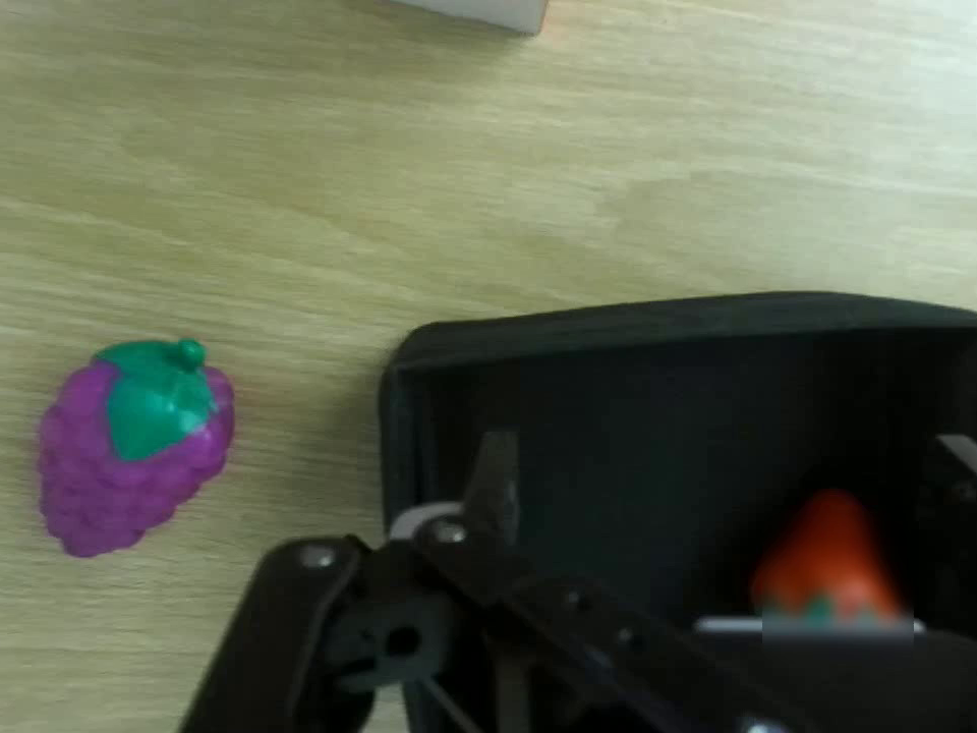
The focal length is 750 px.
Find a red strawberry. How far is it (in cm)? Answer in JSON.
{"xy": [828, 559], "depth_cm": 24.2}
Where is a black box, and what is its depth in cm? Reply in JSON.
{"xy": [708, 318], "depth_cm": 21.4}
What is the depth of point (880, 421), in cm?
26.2
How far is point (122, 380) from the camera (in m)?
0.203
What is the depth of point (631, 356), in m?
0.248
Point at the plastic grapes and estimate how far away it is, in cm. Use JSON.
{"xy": [126, 457], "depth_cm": 20.3}
